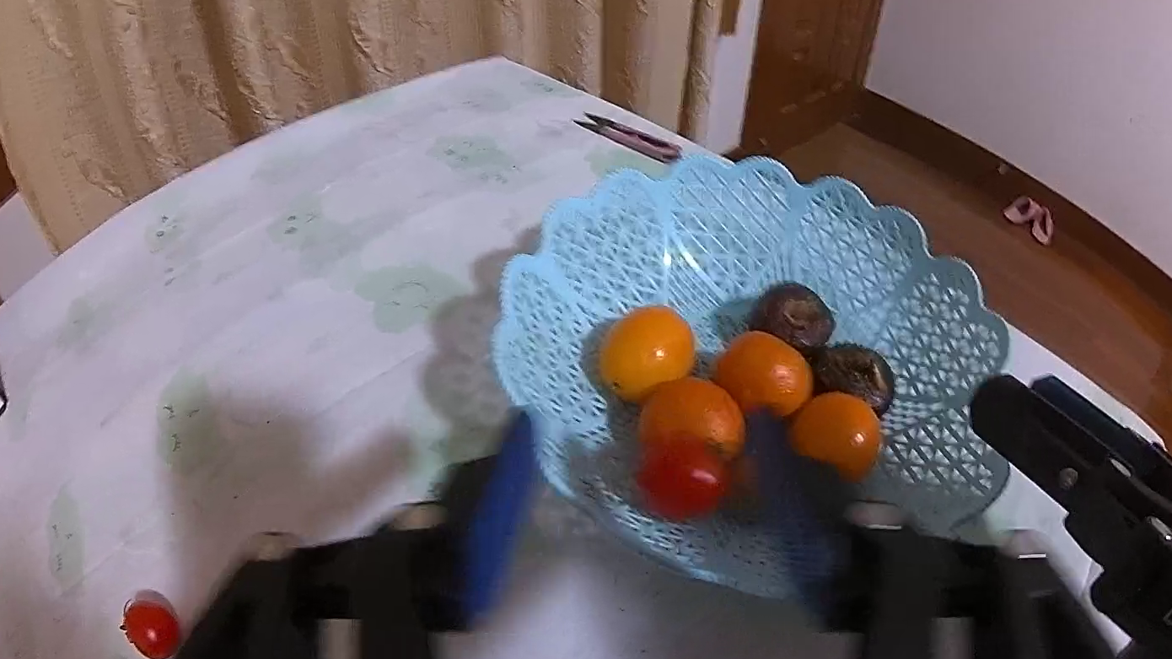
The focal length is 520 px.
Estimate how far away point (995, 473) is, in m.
0.142
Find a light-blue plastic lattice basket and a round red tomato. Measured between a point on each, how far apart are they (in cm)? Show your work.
Light-blue plastic lattice basket: pixel (946, 310), depth ≈ 22.1 cm
Round red tomato: pixel (682, 476), depth ≈ 15.8 cm
Gap across the image ≈ 14.3 cm
Depth gap = 22.1 - 15.8 = 6.3 cm
Straight-line distance = √(gap across the image² + depth gap²) = √(14.3² + 6.3²) = 15.6 cm
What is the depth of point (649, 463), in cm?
16.7
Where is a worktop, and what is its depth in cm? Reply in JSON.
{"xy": [297, 318], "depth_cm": 24.2}
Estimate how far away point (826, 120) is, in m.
2.126
